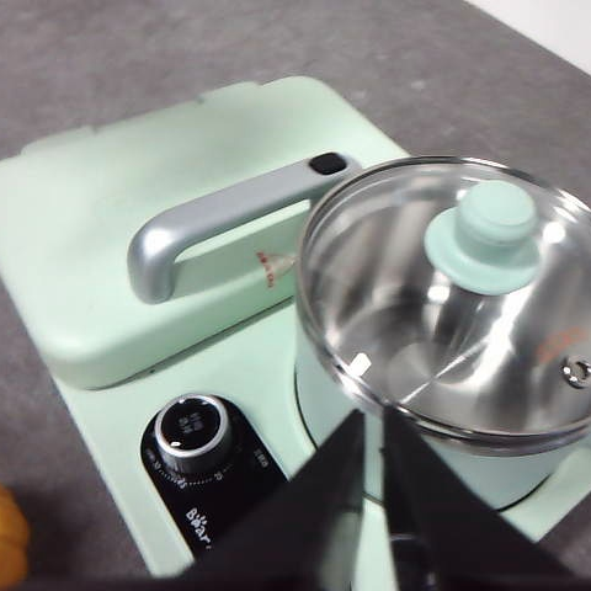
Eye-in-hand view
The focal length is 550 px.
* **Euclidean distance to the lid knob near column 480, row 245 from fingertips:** 11.1cm
